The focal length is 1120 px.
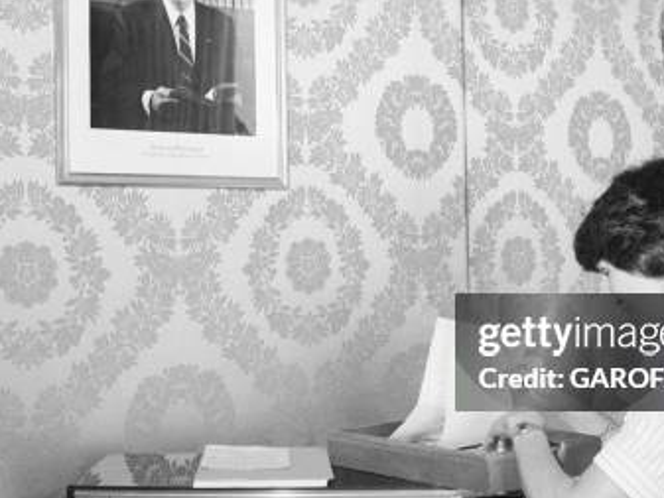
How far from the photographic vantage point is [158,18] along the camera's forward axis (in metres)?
1.83

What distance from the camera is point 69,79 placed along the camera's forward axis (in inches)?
68.7

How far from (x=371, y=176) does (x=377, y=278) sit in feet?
0.63

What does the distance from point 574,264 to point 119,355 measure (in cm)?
103

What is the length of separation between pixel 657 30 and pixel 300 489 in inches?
60.8

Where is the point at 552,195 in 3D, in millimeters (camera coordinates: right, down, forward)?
(460, -111, 2318)

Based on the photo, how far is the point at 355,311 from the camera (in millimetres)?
2055

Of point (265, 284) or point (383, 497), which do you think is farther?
point (265, 284)

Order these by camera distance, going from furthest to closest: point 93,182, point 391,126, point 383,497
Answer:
point 391,126
point 93,182
point 383,497

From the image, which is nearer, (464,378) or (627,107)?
(464,378)

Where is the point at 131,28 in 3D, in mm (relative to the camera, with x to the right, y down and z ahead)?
(-325, -357, 1800)

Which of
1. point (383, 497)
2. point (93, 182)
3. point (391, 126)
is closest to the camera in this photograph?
point (383, 497)

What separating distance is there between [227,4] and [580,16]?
2.78 feet

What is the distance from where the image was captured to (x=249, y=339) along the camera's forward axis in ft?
6.35

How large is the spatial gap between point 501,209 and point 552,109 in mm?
254

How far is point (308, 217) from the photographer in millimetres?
1991

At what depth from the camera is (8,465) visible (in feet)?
5.64

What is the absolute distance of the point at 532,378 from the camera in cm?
217

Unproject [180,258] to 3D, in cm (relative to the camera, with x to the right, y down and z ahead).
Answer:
(-25, 2, 185)

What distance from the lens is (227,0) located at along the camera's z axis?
189 cm

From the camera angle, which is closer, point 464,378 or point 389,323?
point 464,378

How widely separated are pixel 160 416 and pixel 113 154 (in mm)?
435

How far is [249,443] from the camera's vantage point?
1.92 metres
